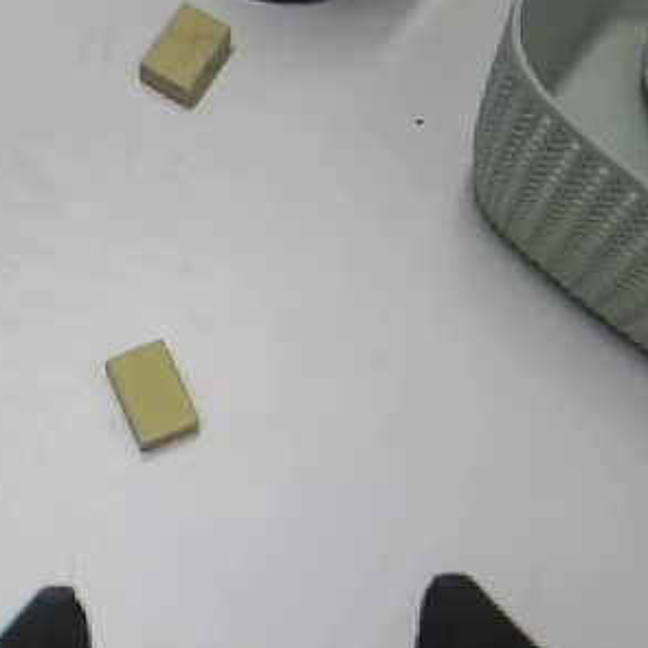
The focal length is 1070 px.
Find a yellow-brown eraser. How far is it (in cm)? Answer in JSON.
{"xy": [181, 66], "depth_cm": 38.4}
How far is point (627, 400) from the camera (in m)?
0.38
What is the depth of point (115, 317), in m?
0.37
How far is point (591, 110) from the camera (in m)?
0.41
